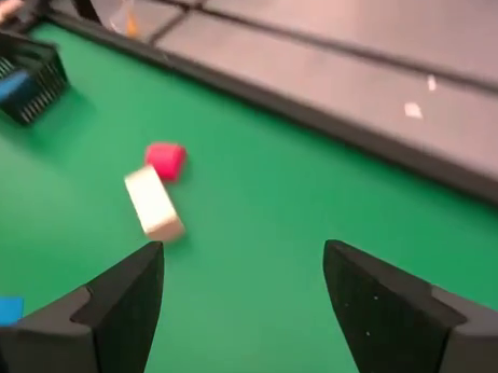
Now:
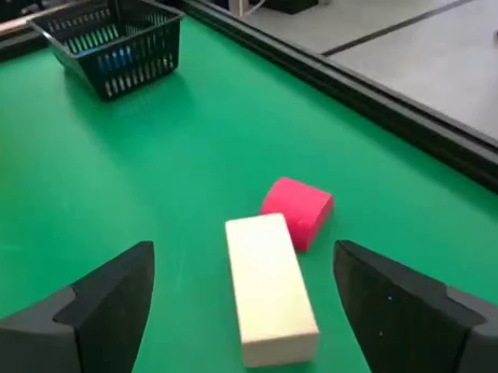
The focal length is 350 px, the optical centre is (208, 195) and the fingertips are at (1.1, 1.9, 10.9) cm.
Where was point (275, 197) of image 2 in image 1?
[149, 155]
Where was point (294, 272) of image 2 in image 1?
[162, 193]
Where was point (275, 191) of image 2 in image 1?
[149, 152]
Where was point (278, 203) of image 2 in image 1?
[151, 158]
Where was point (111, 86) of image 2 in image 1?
[26, 114]
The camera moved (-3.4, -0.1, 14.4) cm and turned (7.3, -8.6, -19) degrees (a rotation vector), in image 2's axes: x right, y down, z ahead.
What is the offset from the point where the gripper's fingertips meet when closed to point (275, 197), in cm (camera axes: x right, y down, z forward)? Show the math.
Match in image 1: (149, 155)
Lens distortion: small
Corrected for the turn = (149, 155) rotated by (-7.3, 8.6, 19) degrees = (210, 191)
Parallax in x = 210 - 275 = -65 px
Pixels from centre = 210 - 208 = 2 px
Depth = (focal length * move right - pixels from centre * move ahead) / parallax = (350 * (-3.4) - 2 * 14.4) / (-65) = (-1190 - 28.8) / (-65) = -1218.8 / (-65) = 18.8 cm
Right of the camera = (x - centre x) * depth / focal length = (275 - 208) * 18.8 / 350 = 3.6 cm
Down from the camera = (y - centre y) * depth / focal length = (197 - 195) * 18.8 / 350 = 0.1 cm
Offset = (right, down, depth) - fingertips = (3.6, 0.1, 18.8) - (1.1, 1.9, 10.9) = (2.5, -1.8, 7.9) cm
If I closed now, would that point be between the fingertips? no
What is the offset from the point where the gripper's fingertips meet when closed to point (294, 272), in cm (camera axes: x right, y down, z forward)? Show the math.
Match in image 1: (162, 193)
Lens distortion: small
Corrected for the turn = (162, 193) rotated by (-7.3, 8.6, 19) degrees = (210, 231)
Parallax in x = 210 - 294 = -84 px
Pixels from centre = 210 - 208 = 2 px
Depth = (focal length * move right - pixels from centre * move ahead) / parallax = (350 * (-3.4) - 2 * 14.4) / (-84) = (-1190 - 28.8) / (-84) = -1218.8 / (-84) = 14.5 cm
Right of the camera = (x - centre x) * depth / focal length = (294 - 208) * 14.5 / 350 = 3.6 cm
Down from the camera = (y - centre y) * depth / focal length = (272 - 195) * 14.5 / 350 = 3.2 cm
Offset = (right, down, depth) - fingertips = (3.6, 3.2, 14.5) - (1.1, 1.9, 10.9) = (2.5, 1.3, 3.6) cm
If I closed now, would that point be between the fingertips? no
